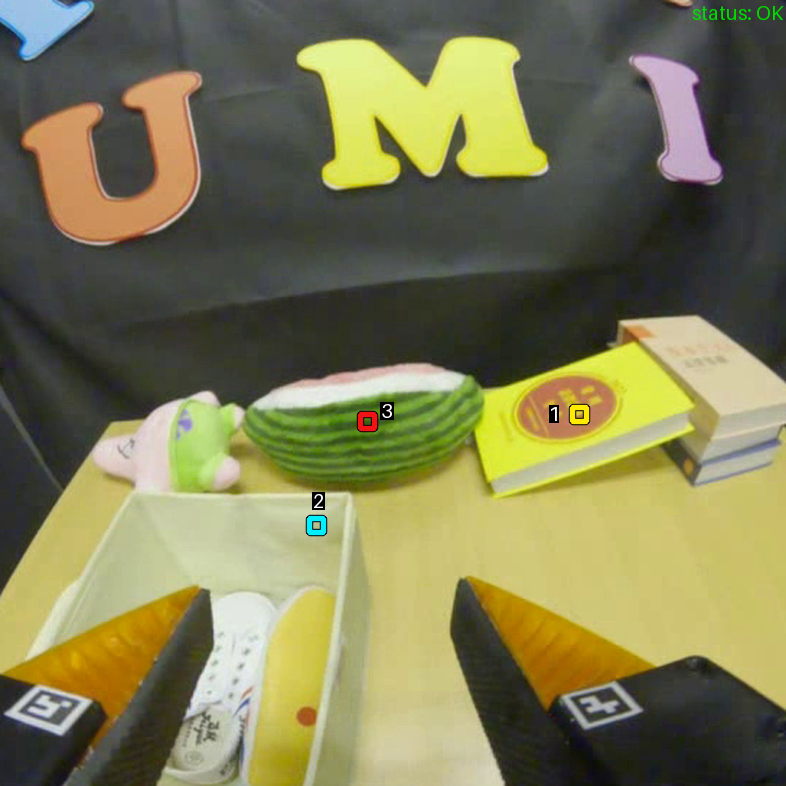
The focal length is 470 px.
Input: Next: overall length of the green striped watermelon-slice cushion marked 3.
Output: 27.8 cm
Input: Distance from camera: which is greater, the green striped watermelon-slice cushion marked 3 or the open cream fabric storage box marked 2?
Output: the green striped watermelon-slice cushion
